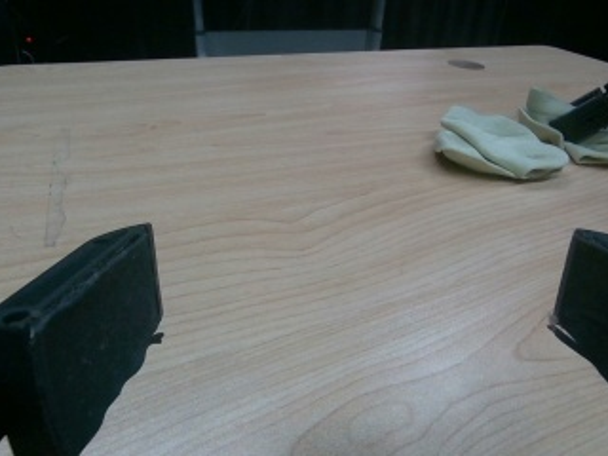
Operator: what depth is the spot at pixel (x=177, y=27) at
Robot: 141.4 cm
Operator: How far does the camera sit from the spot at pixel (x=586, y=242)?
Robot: 8.0 cm
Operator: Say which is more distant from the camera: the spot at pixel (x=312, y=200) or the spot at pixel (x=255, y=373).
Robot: The spot at pixel (x=312, y=200)
